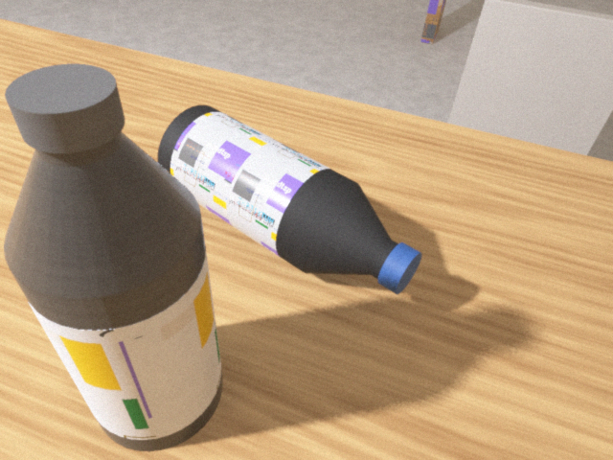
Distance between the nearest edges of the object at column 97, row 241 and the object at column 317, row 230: 0.068m
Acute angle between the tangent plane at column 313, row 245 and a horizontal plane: 73 deg
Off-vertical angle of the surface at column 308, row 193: 68 deg
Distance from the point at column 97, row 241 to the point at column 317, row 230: 0.155m
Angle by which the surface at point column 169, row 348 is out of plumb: 0 deg
